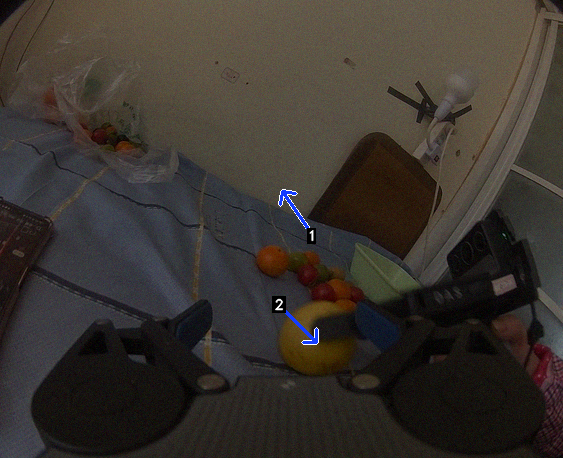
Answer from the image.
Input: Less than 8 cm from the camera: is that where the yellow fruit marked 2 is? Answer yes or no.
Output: no
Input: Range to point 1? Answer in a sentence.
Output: The z-distance from the camera to point 1 is 59.5 cm.
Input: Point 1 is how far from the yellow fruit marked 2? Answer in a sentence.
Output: The distance of the yellow fruit marked 2 from point 1 is about 45.6 cm.
